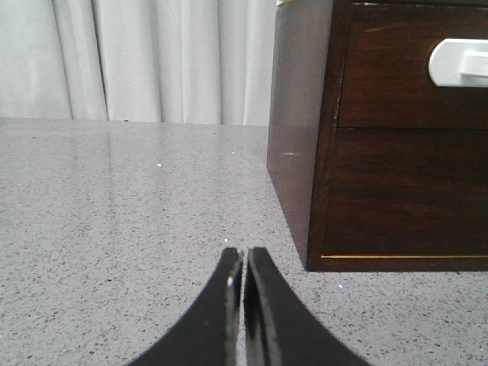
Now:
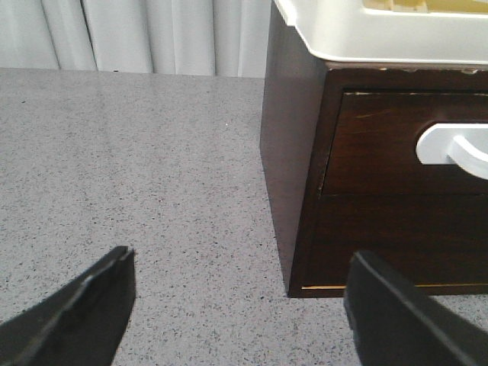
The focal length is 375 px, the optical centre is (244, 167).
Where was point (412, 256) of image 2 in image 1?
[439, 212]
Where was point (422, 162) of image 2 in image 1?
[437, 84]
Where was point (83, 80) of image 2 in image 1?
[94, 125]
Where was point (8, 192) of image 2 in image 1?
[8, 194]
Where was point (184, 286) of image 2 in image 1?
[190, 262]
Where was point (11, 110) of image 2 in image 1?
[20, 143]
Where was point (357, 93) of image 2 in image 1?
[365, 3]
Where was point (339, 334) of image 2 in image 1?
[369, 301]
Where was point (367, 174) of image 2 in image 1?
[383, 101]
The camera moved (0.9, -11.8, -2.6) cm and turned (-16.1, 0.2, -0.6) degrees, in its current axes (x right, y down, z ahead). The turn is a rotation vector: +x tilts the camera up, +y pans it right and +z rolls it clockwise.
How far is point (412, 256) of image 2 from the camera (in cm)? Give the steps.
Match in image 1: (439, 212)
Lens distortion: small
Without the rotation = (439, 212) rotated by (16.1, -0.2, 0.6) degrees = (438, 108)
Shift in y = 108 - 256 = -148 px
Pixels from centre = 108 - 167 = -59 px
Depth = (focal length · move down - pixels from centre · move ahead) / shift = (375 · (-11.8) - (-59) · (-2.6)) / (-148) = (-4425 - 153.4) / (-148) = -4578.4 / (-148) = 30.9 cm
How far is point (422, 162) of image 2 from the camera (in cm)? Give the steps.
Match in image 1: (437, 84)
Lens distortion: small
Without the rotation = (437, 84) rotated by (16.1, -0.2, 0.6) degrees = (458, -35)
Shift in y = -35 - 162 = -197 px
Pixels from centre = -35 - 167 = -202 px
Depth = (focal length · move down - pixels from centre · move ahead) / shift = (375 · (-11.8) - (-202) · (-2.6)) / (-197) = (-4425 - 525.2) / (-197) = -4950.2 / (-197) = 25.1 cm
